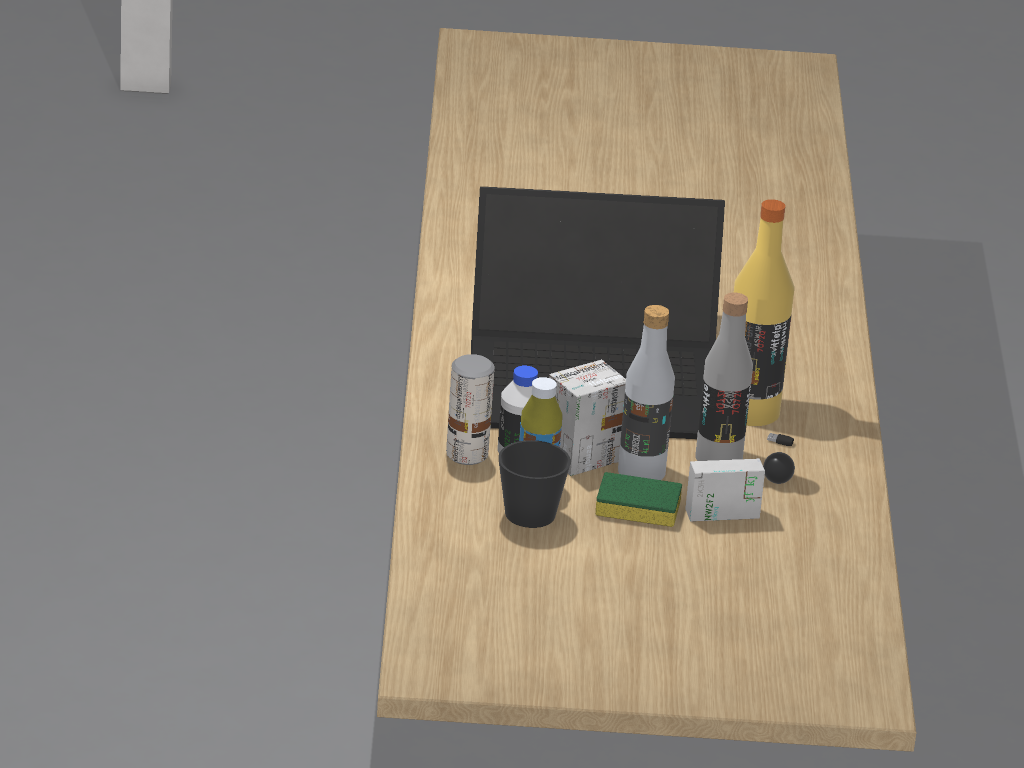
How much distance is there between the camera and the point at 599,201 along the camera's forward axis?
4.913 metres

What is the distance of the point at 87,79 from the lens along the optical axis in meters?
6.983

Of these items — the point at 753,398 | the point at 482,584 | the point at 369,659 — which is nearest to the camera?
the point at 482,584

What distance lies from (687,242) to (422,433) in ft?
1.515

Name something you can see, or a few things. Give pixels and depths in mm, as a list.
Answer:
- can [470, 409]: 4636 mm
- bottle [648, 402]: 4610 mm

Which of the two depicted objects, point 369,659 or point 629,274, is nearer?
point 629,274

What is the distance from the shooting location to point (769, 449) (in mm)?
4760

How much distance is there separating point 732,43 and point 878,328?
1.106 metres

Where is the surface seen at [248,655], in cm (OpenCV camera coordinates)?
(-38.1, 39.3, 542.3)

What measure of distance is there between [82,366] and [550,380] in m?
1.674

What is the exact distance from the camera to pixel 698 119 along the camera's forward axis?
5.550 metres

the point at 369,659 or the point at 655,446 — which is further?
the point at 369,659

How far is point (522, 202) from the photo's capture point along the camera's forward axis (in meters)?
4.910

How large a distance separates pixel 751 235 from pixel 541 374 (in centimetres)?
52.8

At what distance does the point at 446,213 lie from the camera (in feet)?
17.218

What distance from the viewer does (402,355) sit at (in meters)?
6.186

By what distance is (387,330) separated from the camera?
6.253 metres

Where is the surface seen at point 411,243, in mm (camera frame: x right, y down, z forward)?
(-175, -244, 6517)
